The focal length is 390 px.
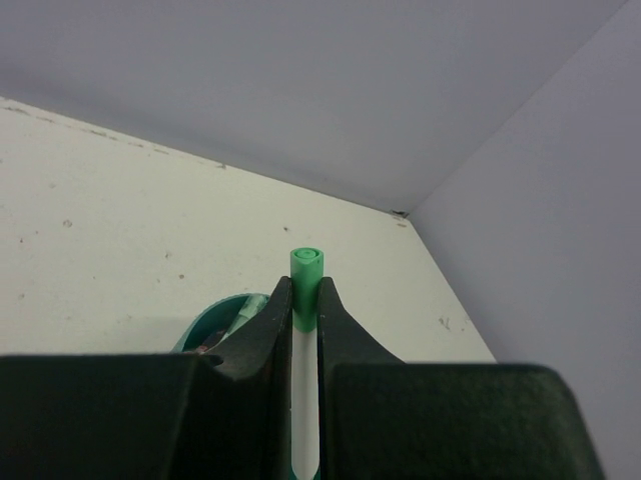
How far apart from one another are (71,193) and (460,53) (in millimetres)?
562

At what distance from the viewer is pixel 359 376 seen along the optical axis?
0.114 ft

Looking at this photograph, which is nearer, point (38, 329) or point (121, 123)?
point (38, 329)

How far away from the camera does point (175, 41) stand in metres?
0.443

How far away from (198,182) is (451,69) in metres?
0.430

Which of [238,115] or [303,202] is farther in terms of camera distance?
[303,202]

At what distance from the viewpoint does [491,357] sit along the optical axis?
66.7cm

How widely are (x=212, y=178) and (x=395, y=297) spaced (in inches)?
12.53

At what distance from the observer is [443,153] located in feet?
2.543

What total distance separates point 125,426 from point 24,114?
0.492 m

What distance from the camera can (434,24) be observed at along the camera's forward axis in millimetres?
543

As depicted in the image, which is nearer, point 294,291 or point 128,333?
point 294,291

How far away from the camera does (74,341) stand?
0.930 feet

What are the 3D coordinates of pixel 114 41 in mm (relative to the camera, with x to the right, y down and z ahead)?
(-232, -221, 422)

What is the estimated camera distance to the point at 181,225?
0.428 m

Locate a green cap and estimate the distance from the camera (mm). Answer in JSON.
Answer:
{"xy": [305, 275], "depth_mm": 139}

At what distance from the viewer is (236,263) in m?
0.441

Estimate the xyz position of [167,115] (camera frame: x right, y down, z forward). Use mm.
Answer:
(-210, -169, 512)
